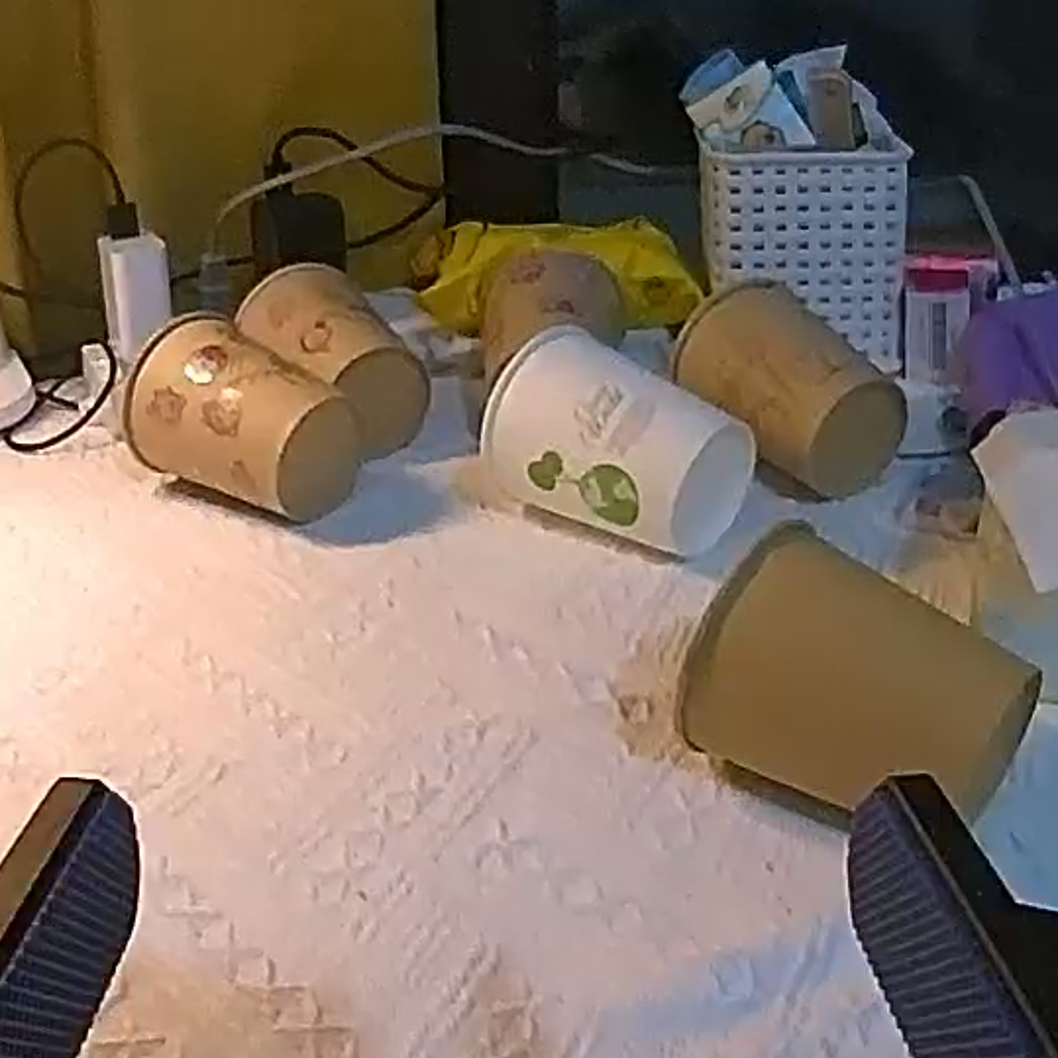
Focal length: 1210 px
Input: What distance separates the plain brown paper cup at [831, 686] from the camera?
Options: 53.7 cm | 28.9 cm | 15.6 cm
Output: 28.9 cm
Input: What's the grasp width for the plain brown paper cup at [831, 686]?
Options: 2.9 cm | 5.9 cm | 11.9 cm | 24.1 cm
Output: 5.9 cm
